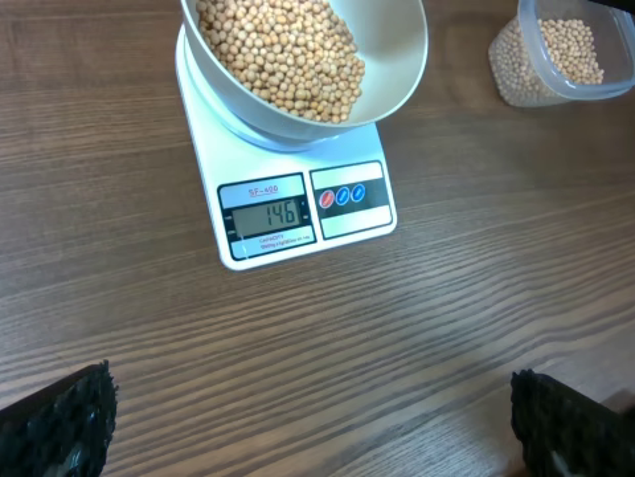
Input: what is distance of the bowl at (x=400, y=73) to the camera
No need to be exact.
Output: 30 cm.
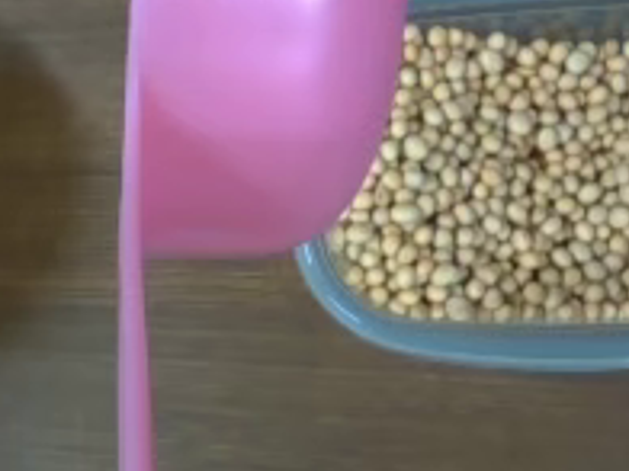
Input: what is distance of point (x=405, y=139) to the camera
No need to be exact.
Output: 34 cm.
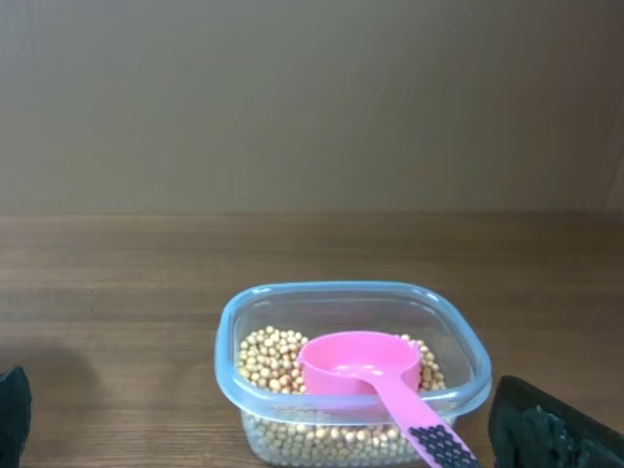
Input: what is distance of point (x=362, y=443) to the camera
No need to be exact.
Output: 28 cm.
